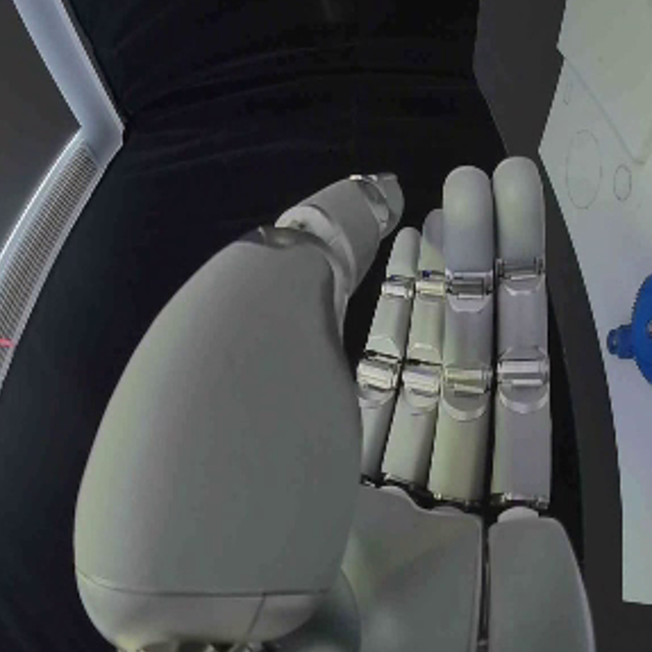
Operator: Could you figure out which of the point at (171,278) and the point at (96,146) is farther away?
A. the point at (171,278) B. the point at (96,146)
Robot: B
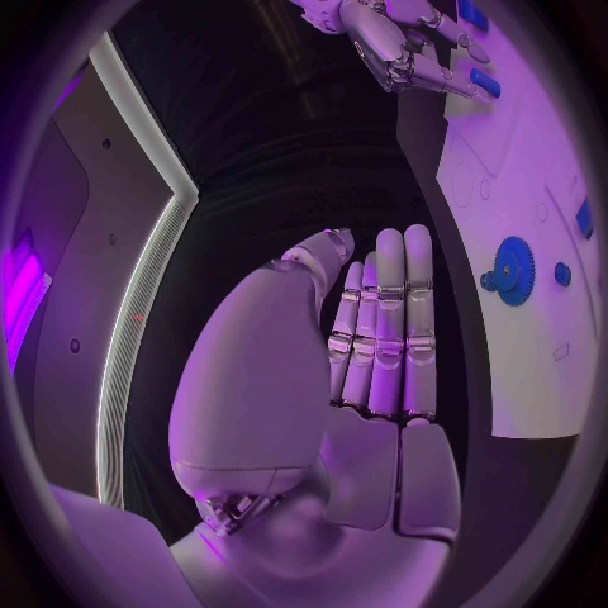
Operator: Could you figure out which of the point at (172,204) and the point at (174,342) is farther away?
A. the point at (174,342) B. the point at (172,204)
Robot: B
